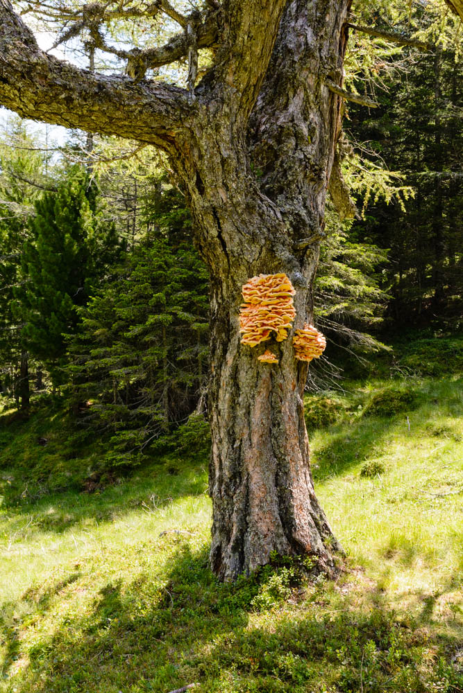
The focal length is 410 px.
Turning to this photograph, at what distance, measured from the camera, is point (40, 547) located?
600 centimetres

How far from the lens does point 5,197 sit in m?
16.5

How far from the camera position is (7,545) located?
6.48 m

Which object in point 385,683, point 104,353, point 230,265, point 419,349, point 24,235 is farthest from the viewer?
point 24,235

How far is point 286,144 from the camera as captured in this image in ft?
12.1

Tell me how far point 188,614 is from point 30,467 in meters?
10.5

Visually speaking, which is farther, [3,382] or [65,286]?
[3,382]

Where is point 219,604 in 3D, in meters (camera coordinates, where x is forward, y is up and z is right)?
(3.22, -2.05, -0.10)

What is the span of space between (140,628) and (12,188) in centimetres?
1808

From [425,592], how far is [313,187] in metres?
3.51

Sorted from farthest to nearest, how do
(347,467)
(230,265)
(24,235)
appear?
(24,235), (347,467), (230,265)

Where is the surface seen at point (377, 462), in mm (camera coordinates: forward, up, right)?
(6645, -1901, 2383)

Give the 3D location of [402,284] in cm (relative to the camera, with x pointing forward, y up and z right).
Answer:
(1686, 258, 708)

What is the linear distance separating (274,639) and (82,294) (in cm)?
1257

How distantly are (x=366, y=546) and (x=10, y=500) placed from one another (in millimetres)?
8875

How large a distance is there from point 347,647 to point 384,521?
1945mm

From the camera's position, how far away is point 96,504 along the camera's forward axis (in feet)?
26.2

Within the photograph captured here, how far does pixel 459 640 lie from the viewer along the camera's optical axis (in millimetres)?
2576

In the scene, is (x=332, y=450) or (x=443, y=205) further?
(x=443, y=205)

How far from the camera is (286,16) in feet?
13.2

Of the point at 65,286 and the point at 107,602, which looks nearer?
the point at 107,602

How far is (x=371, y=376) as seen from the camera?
12.8 m

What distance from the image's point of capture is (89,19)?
3078 millimetres
